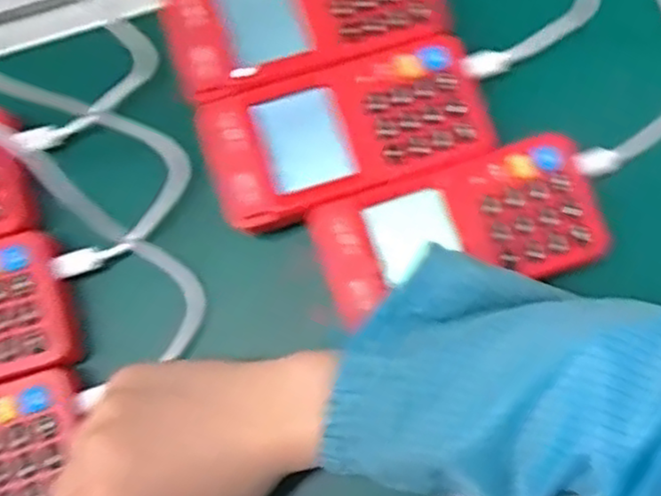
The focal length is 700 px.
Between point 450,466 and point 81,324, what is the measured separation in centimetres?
20.2

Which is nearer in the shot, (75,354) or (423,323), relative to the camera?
(423,323)

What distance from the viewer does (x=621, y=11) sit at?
0.370 m

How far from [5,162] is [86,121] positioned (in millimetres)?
43

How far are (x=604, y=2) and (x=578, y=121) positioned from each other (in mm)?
75

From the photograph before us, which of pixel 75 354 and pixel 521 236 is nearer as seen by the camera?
pixel 521 236

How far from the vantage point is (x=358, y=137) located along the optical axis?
1.197 ft

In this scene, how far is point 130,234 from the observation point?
0.389 m

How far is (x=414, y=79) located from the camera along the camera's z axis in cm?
36.8

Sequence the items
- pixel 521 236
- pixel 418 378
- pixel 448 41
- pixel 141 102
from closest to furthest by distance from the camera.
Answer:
pixel 418 378
pixel 521 236
pixel 448 41
pixel 141 102

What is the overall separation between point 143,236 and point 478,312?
0.177 m

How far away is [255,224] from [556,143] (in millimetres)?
156

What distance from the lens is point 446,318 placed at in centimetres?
31.7

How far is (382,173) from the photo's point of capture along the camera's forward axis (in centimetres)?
35.9

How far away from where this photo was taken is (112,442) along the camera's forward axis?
31.0cm

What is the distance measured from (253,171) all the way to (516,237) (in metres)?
0.134

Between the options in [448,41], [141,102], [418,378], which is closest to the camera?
[418,378]

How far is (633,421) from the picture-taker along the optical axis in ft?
0.831

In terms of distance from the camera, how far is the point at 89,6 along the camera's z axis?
44.0cm

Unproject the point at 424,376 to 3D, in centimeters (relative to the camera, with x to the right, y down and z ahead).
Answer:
(4.1, 5.5, 29.8)

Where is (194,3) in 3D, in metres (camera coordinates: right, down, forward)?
(-0.064, -0.123, 0.398)

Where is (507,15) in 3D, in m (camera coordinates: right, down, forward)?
(0.096, -0.123, 0.374)

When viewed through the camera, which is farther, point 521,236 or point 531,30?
point 531,30
